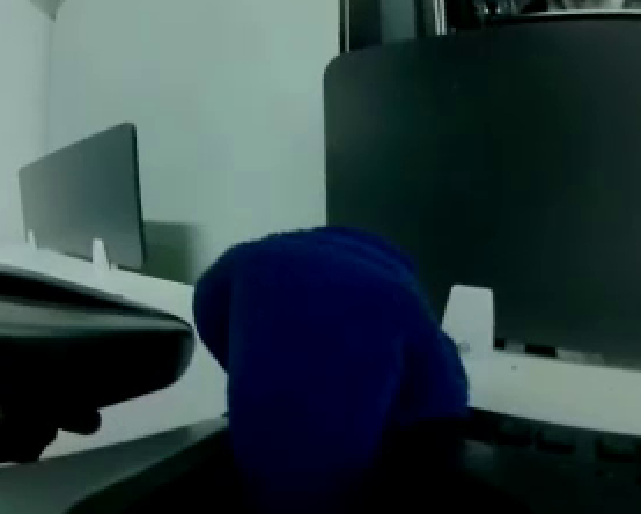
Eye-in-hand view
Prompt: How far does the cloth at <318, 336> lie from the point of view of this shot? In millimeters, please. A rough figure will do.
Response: Approximately 71 millimeters.

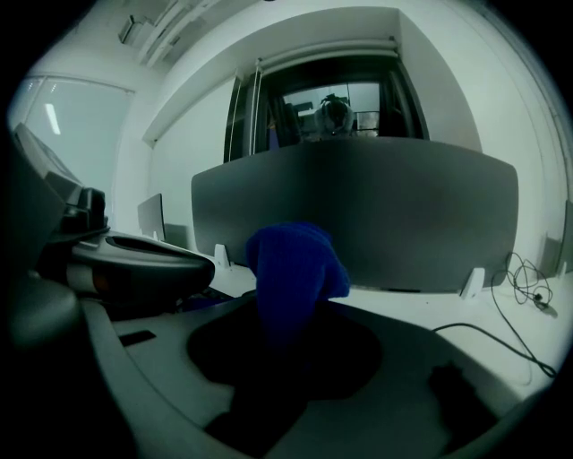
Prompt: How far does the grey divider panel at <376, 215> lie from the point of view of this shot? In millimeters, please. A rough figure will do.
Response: Approximately 178 millimeters.

